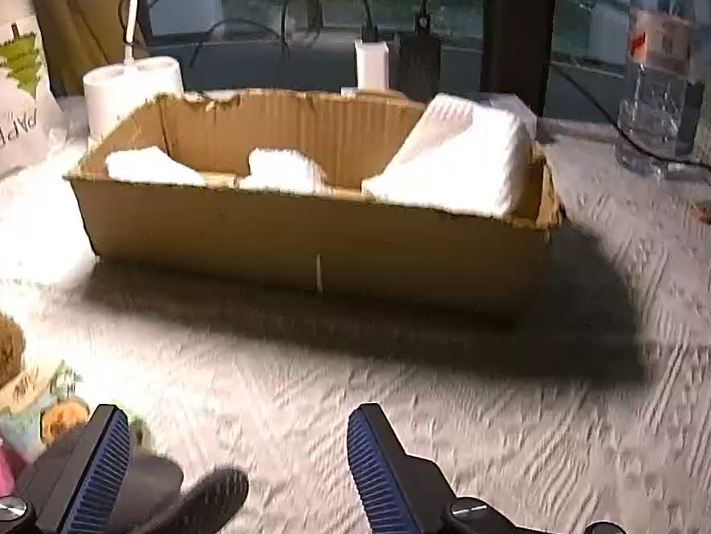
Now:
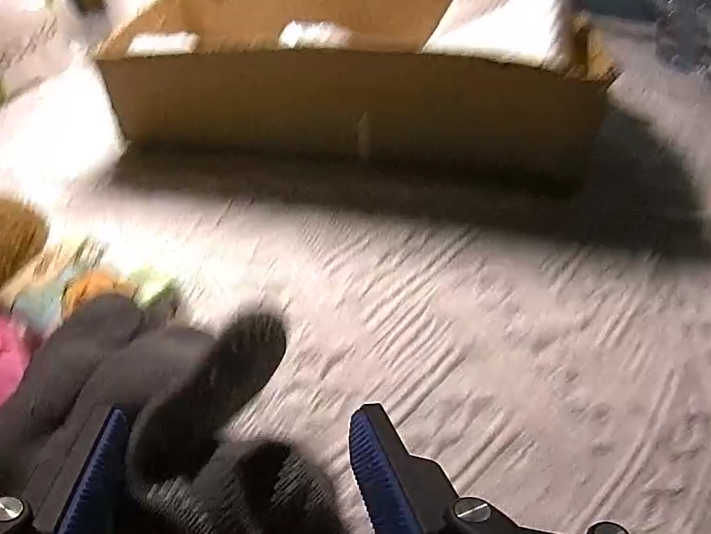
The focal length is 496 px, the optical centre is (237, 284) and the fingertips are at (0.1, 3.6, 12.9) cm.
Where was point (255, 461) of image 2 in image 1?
out of view
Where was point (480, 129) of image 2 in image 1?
[428, 271]
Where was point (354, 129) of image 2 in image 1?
[311, 265]
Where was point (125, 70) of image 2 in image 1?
[99, 190]
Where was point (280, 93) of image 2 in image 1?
[243, 228]
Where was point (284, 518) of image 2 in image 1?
out of view
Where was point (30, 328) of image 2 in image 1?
[12, 446]
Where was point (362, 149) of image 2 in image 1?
[318, 283]
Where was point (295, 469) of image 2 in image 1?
out of view
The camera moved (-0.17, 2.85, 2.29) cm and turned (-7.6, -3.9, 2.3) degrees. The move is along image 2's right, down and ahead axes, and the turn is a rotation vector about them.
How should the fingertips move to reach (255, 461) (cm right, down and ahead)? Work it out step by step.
In image 1: out of view, so can't triangulate
Estimated depth: about 11.5 cm
Right of the camera: about 0.4 cm
Down from the camera: about 4.3 cm
From the fingertips = (right, down, depth) - fingertips = (0.4, 4.3, 11.5) - (0.1, 3.6, 12.9) = (0.3, 0.7, -1.4) cm
Between the fingers? yes
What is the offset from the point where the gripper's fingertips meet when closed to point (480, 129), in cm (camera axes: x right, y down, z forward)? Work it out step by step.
In image 1: (428, 271)
Lens distortion: too large to triangulate
Estimated depth: about 19.3 cm
Right of the camera: about 10.8 cm
Down from the camera: about -6.8 cm
From the fingertips = (right, down, depth) - fingertips = (10.8, -6.8, 19.3) - (0.1, 3.6, 12.9) = (10.7, -10.4, 6.4) cm
Between the fingers? no
